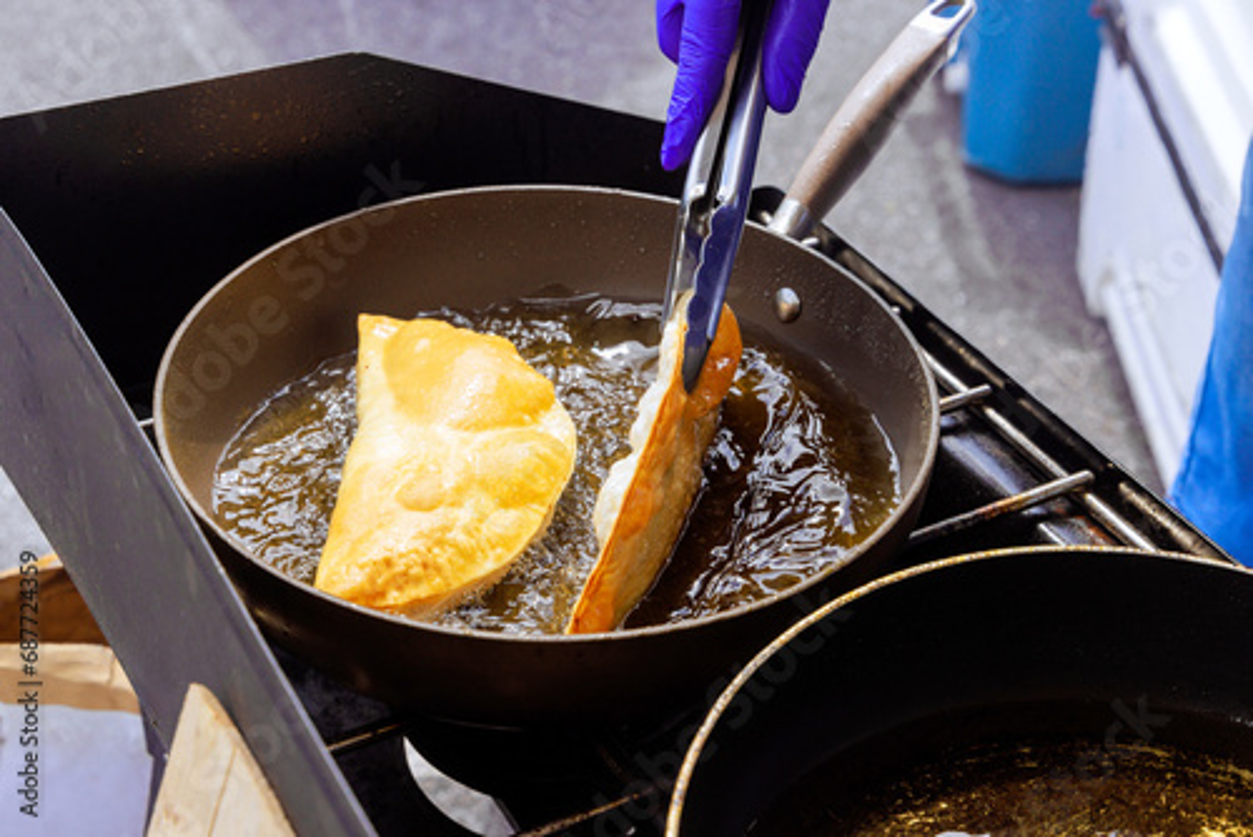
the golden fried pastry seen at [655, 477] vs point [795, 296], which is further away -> point [795, 296]
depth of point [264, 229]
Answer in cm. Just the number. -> 96.1
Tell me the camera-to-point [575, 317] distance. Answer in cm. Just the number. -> 91.9
